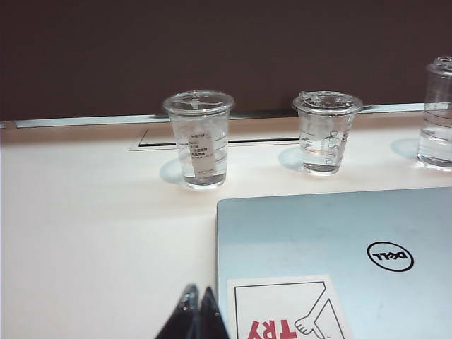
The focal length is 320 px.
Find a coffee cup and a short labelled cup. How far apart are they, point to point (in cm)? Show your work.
Coffee cup: at (326, 131), depth ≈ 44.7 cm
Short labelled cup: at (199, 138), depth ≈ 41.7 cm
Gap across the image ≈ 17.5 cm
Depth gap = 44.7 - 41.7 = 3.0 cm
Total distance = √(gap across the image² + depth gap²) = √(17.5² + 3.0²) = 17.8 cm
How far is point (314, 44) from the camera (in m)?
0.64
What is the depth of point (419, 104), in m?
0.73
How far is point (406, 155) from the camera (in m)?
0.54
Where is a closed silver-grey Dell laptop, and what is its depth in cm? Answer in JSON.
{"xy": [332, 241], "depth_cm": 32.6}
